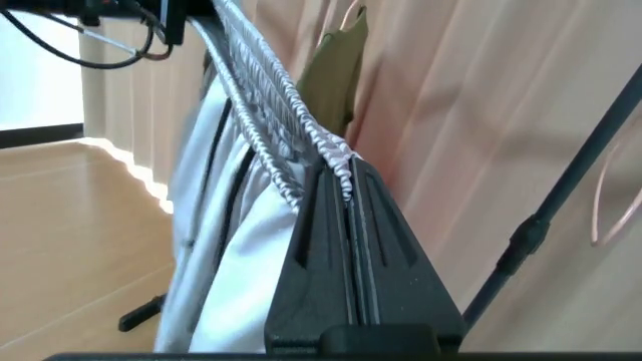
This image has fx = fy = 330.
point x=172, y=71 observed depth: 105.4cm
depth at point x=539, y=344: 75.5cm
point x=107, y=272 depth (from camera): 108.5cm
